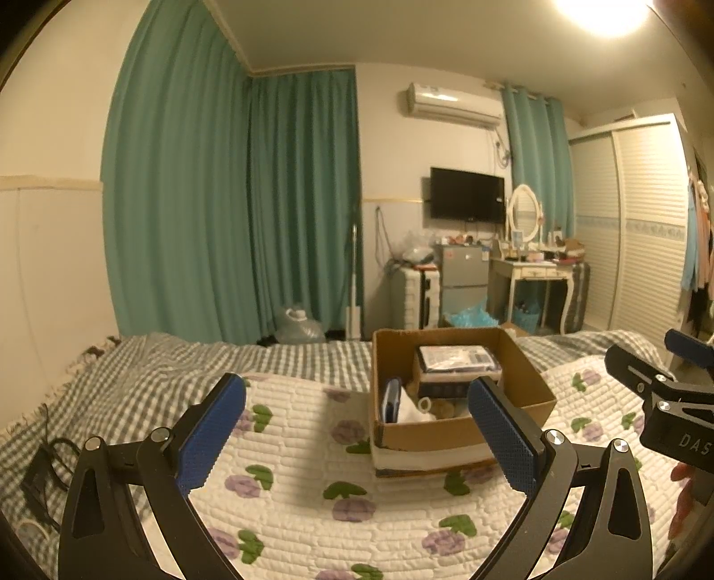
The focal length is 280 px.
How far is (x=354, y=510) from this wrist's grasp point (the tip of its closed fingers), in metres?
0.24

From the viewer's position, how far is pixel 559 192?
200.9 cm

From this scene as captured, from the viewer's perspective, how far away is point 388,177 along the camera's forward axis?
6.646 ft

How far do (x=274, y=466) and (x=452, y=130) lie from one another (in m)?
2.51

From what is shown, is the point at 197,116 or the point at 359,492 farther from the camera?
the point at 197,116

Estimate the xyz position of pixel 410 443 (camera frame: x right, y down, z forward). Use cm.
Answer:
(5.5, 14.1, 24.2)

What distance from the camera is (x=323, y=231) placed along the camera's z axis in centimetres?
213.8

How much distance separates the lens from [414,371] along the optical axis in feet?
1.31

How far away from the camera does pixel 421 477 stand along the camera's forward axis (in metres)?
0.28

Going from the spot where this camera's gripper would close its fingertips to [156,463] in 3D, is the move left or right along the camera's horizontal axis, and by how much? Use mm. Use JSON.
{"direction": "left", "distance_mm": 55}

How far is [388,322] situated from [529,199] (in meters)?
1.72

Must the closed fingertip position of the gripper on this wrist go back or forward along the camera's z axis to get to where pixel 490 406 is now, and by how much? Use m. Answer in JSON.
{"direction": "back", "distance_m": 0.043}

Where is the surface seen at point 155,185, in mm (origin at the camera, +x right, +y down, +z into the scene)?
(-794, -458, 816)

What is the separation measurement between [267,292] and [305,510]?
206.1cm

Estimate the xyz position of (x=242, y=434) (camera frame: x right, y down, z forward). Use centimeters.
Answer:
(-15.7, 18.9, 33.3)

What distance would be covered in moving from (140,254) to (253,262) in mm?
1301

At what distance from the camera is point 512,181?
2.04m

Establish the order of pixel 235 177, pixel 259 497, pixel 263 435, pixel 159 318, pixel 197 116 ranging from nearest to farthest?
1. pixel 259 497
2. pixel 263 435
3. pixel 159 318
4. pixel 197 116
5. pixel 235 177

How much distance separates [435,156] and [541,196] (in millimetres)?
1107

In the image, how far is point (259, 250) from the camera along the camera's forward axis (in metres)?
2.06

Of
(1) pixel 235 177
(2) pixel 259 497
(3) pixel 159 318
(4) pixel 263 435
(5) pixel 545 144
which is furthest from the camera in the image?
(5) pixel 545 144

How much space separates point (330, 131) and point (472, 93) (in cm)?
138.6

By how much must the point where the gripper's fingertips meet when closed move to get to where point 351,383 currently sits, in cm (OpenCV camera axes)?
(-0.5, 10.9, 33.5)

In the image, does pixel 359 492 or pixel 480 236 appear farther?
pixel 480 236

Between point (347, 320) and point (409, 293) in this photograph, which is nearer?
point (409, 293)

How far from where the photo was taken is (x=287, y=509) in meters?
0.24

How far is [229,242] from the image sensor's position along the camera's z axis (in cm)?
164.3
